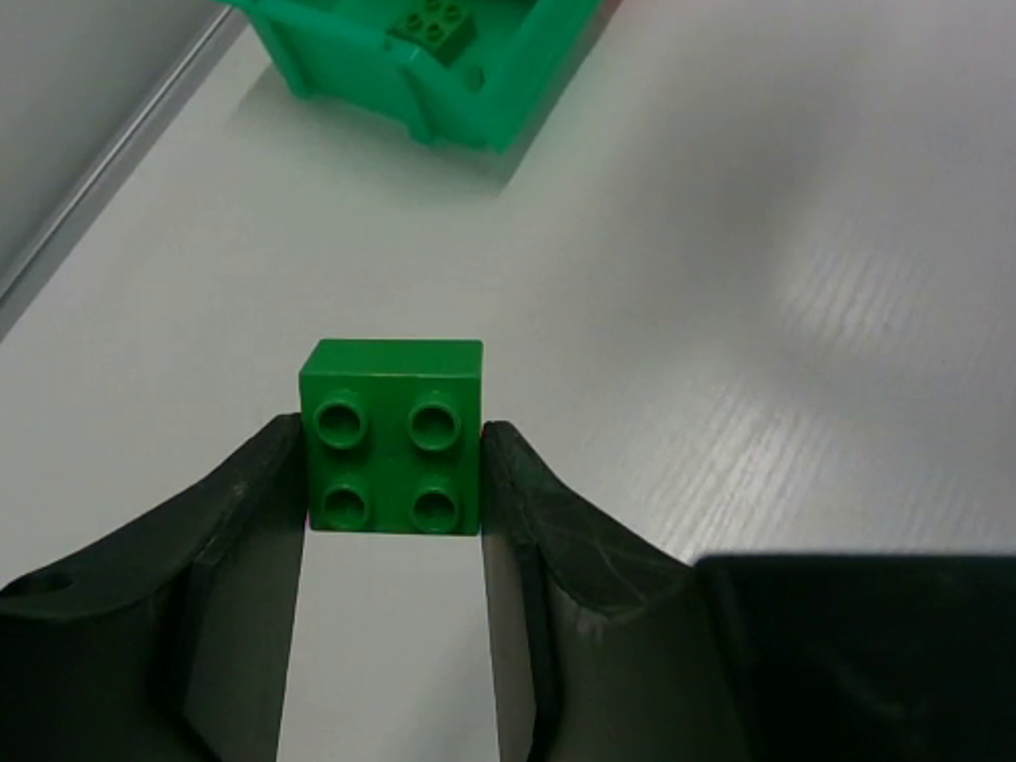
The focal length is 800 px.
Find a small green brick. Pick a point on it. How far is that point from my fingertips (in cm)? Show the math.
Where the fingertips would meet: pixel (390, 437), depth ≈ 14.9 cm
Small green brick: pixel (391, 405), depth ≈ 13.3 cm
Ahead = object depth - fingertip depth = 13.3 - 14.9 = -1.6 cm
Right of the fingertips ≈ 0.1 cm
Down from the fingertips ≈ -0.7 cm
Distance = √(ahead² + right² + down²) = √((-1.6)² + 0.1² + (-0.7)²) = 1.7 cm
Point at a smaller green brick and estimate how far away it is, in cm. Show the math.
Pixel: (437, 23)
Edges: (408, 8), (468, 42)
Apparent size = √((468 - 408)² + (42 - 8)²) = 69 px
True size ≈ 4.0 cm
Distance from the camera = focal length · true size / apparent size = 800 · 4.0 / 69 = 46.4 cm
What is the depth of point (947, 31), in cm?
38.8
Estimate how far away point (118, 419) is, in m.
0.430
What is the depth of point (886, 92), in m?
0.384
